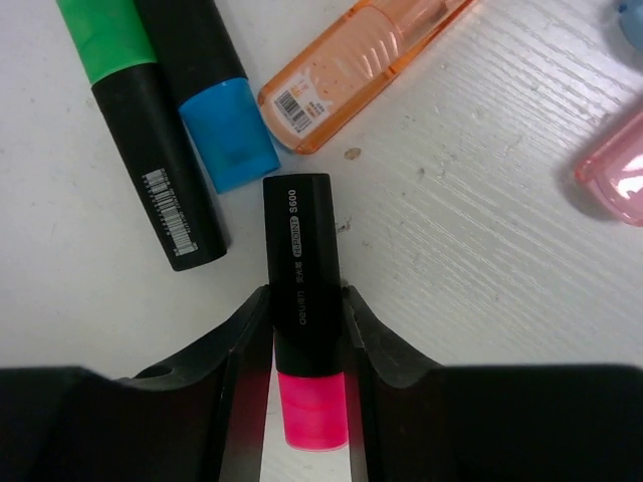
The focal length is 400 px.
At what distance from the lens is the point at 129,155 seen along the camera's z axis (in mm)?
142

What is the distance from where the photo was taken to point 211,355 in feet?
0.27

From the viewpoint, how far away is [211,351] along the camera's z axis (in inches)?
3.38

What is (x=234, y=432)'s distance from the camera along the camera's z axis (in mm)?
73

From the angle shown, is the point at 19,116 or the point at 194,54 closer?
the point at 194,54

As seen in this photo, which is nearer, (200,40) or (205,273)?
(200,40)

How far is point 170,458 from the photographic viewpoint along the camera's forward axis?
52 mm

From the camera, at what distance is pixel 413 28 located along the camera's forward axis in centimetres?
11.5

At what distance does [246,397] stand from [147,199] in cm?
9.2

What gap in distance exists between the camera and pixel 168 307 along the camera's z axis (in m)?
0.17

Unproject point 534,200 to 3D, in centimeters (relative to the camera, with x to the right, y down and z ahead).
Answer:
(7.0, -1.4, 13.0)

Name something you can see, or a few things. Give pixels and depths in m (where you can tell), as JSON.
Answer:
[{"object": "orange clear case", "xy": [351, 69]}, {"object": "green-capped highlighter", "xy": [142, 121], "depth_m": 0.136}, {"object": "pink cap", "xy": [313, 412], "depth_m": 0.143}, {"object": "blue-capped highlighter", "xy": [215, 111], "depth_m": 0.129}]

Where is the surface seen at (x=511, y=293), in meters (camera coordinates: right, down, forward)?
(0.066, 0.017, 0.138)

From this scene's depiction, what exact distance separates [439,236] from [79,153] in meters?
0.14

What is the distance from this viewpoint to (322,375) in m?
0.14

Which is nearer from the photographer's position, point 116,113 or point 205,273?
point 116,113

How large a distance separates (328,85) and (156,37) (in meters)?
0.06

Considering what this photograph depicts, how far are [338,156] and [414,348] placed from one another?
0.08 m
